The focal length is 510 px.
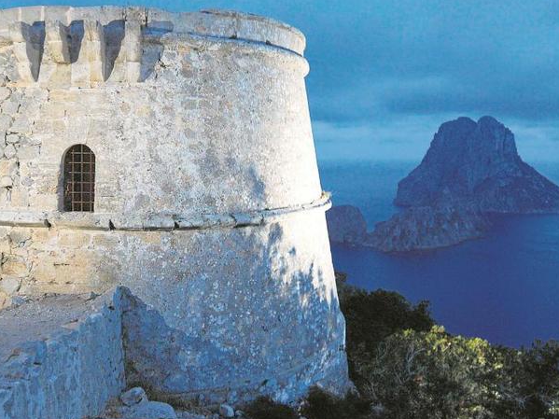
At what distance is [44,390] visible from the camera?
178 inches

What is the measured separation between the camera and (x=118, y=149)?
23.8 ft

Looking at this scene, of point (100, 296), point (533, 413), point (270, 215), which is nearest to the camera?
point (100, 296)

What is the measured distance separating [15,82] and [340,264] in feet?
244

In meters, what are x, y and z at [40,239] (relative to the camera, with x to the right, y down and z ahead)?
(-3.50, 0.44, 7.11)

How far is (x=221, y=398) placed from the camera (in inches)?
299

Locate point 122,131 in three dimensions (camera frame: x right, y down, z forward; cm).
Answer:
(-230, -115, 724)

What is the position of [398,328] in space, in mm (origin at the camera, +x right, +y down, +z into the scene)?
(3385, 3424, 15028)

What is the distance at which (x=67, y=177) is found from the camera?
742 centimetres

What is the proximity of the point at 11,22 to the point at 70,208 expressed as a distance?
113 inches

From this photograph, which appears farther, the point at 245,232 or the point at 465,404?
the point at 465,404

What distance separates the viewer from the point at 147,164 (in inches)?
288

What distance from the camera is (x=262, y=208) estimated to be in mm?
8312

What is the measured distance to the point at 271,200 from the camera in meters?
8.49

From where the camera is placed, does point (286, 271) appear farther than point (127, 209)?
Yes

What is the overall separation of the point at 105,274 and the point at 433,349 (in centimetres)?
727

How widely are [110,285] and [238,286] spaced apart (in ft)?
6.38

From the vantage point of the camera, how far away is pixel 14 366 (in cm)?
432

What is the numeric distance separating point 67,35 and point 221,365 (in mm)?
5346

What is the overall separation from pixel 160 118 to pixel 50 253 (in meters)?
2.56

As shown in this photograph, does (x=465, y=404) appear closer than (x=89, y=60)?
No

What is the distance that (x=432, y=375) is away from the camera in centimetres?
1027

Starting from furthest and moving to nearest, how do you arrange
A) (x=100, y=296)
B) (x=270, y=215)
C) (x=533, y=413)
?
(x=533, y=413)
(x=270, y=215)
(x=100, y=296)
